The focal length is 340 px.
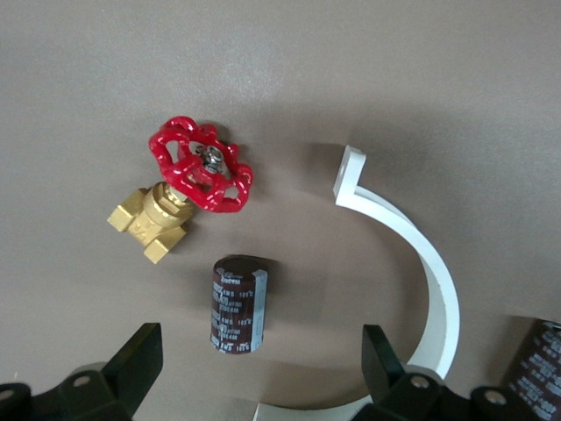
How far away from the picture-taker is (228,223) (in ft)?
0.63

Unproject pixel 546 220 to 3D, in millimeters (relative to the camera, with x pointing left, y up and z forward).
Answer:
(-143, -3, 183)

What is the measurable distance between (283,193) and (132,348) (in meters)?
0.10

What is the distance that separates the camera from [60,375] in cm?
22.9

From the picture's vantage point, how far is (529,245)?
0.19 metres

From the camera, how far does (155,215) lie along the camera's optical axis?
16.4cm

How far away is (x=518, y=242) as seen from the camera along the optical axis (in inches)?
7.36

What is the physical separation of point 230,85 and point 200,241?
8.8 cm

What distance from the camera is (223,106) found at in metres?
0.17

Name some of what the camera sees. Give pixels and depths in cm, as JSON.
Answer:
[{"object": "red handwheel", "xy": [197, 171], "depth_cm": 14.1}, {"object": "white curved bracket", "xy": [446, 306], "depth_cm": 17.2}, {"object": "dark-red electrolytic capacitor", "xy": [239, 303], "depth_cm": 17.3}]

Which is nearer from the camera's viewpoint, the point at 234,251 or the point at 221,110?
the point at 221,110

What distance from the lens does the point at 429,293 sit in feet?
0.64

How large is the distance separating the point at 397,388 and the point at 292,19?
161mm

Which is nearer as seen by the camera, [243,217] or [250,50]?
[250,50]

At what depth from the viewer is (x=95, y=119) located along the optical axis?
180mm

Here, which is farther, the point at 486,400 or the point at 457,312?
the point at 457,312

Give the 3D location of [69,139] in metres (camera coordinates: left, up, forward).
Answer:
(0.116, 0.041, 0.184)

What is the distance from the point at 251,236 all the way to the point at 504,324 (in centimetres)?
16.0
